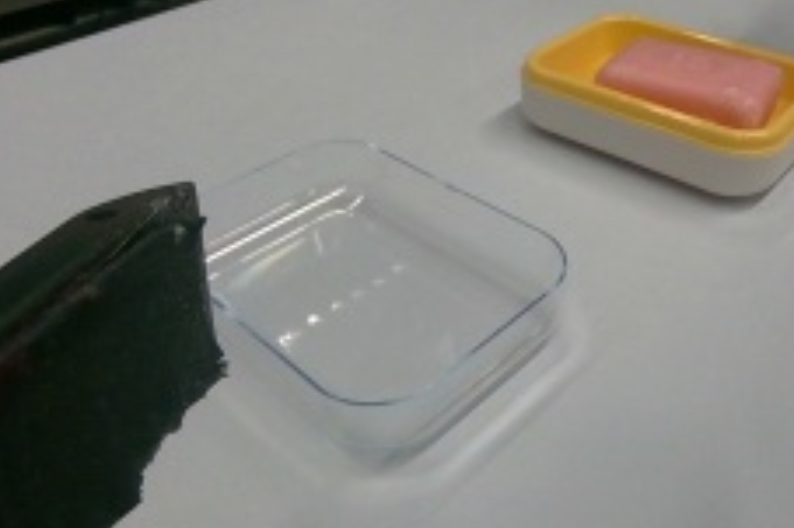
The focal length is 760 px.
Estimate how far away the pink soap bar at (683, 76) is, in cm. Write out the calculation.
True size ≈ 7.3 cm
Edges: (615, 59), (774, 99)
Size in pixels = √((774 − 615)² + (99 − 59)²) = 164 px
Distance from the camera = focal length × true size ÷ size in pixels = 760 × 7.3 ÷ 164 = 33.8 cm
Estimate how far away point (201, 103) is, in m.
0.408
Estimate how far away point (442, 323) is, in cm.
26.7
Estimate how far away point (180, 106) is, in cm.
40.6
